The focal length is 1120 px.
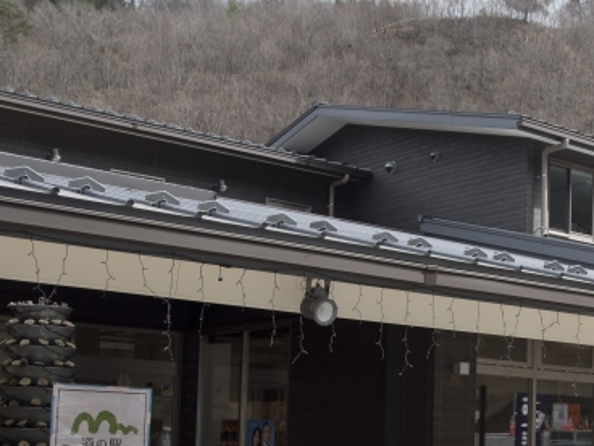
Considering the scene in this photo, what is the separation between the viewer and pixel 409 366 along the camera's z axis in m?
13.1

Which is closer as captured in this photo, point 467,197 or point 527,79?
point 467,197

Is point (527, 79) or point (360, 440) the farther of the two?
point (527, 79)

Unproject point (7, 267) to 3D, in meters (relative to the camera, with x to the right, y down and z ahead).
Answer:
(-1.84, 0.28, 7.13)

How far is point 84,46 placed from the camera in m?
59.3

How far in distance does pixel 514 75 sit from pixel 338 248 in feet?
199

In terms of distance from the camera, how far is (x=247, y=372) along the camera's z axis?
15.8 meters

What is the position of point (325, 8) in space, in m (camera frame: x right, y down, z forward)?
(1.90, -14.38, 75.63)

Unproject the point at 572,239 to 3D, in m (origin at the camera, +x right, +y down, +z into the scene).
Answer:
(4.17, 0.26, 17.08)

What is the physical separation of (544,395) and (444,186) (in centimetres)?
478

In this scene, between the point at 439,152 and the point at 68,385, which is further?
the point at 439,152

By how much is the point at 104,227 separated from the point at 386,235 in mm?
2872

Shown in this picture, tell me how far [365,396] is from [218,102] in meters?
48.3

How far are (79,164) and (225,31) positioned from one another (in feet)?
176

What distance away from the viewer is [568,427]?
572 inches

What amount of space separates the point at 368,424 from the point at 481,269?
197 inches

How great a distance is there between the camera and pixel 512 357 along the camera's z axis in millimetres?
13880

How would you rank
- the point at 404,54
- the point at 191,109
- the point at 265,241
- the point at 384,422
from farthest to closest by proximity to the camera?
the point at 404,54
the point at 191,109
the point at 384,422
the point at 265,241

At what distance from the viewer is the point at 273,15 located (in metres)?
73.5

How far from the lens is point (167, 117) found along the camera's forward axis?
57828 mm

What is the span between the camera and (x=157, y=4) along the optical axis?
2966 inches

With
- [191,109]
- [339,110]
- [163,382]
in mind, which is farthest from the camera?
[191,109]

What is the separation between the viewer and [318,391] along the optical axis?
14.6 metres
